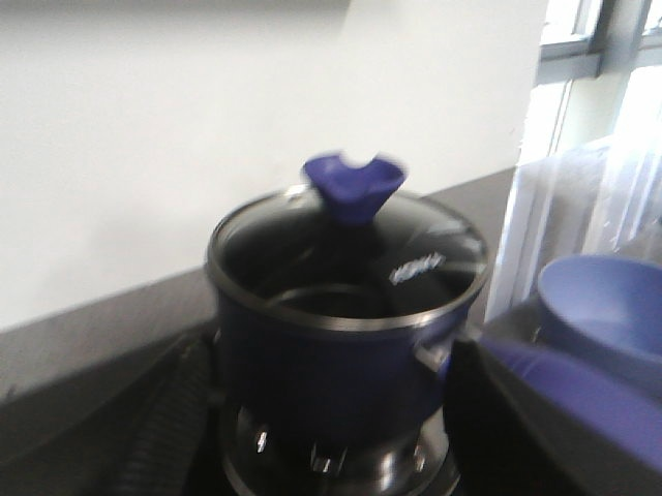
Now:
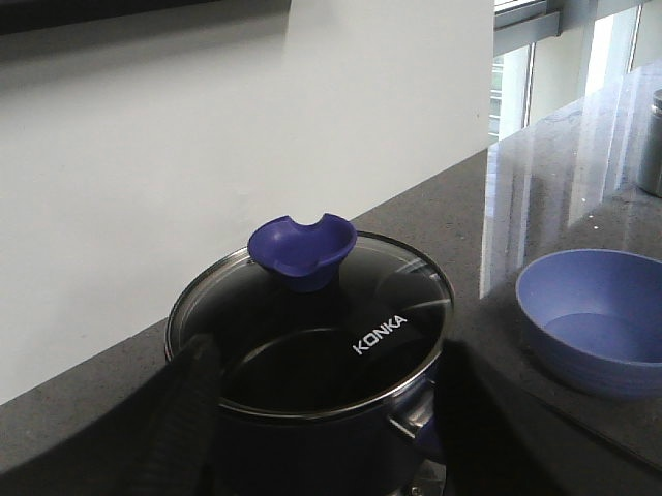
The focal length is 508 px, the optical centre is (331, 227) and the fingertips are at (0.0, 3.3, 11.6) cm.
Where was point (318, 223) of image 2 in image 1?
[367, 167]
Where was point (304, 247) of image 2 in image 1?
[354, 179]
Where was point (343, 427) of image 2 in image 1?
[368, 348]
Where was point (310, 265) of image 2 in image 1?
[362, 190]
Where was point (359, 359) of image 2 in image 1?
[392, 288]
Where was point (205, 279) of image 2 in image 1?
[247, 208]
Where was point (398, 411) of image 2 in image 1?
[423, 345]
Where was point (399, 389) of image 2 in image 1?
[429, 318]
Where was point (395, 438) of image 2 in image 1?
[415, 374]
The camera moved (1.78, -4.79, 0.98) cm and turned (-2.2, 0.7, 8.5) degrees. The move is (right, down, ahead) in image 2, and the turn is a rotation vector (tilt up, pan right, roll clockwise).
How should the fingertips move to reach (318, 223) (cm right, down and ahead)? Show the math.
Same point in image 1: (367, 167)
Lens distortion: small
Without the rotation = (367, 167) rotated by (2.2, -0.7, -8.5) degrees = (350, 143)
Disparity in y = 143 − 223 = -80 px
Pixels from centre = 143 − 227 = -84 px
Depth = (focal length × move down − pixels from centre × move ahead) / disparity = (508 × (-4.79) − (-84) × 0.98) / (-80) = (-2433.32 − (-82.32)) / (-80) = -2351 / (-80) = 29.4 cm
Right of the camera = (x − centre x) × depth / focal length = (318 − 331) × 29.4 / 508 = -0.8 cm
Down from the camera = (y − centre y) × depth / focal length = (223 − 227) × 29.4 / 508 = -0.2 cm
From the fingertips = (right, down, depth) − fingertips = (-0.8, -0.2, 29.4) − (0.0, 3.3, 11.6) = (-0.8, -3.5, 17.8) cm
Is that point where the fingertips would close? no
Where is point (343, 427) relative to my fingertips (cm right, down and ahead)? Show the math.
Same point in image 1: (368, 348)
Lens distortion: small
Without the rotation = (368, 348) rotated by (2.2, -0.7, -8.5) degrees = (377, 321)
Disparity in y = 321 − 427 = -106 px
Pixels from centre = 321 − 227 = 94 px
Depth = (focal length × move down − pixels from centre × move ahead) / disparity = (508 × (-4.79) − 94 × 0.98) / (-106) = (-2433.32 − 92.12) / (-106) = -2525.44 / (-106) = 23.8 cm
Right of the camera = (x − centre x) × depth / focal length = (343 − 331) × 23.8 / 508 = 0.6 cm
Down from the camera = (y − centre y) × depth / focal length = (427 − 227) × 23.8 / 508 = 9.4 cm
From the fingertips = (right, down, depth) − fingertips = (0.6, 9.4, 23.8) − (0.0, 3.3, 11.6) = (0.6, 6.1, 12.2) cm
Is that point where the fingertips would close? no
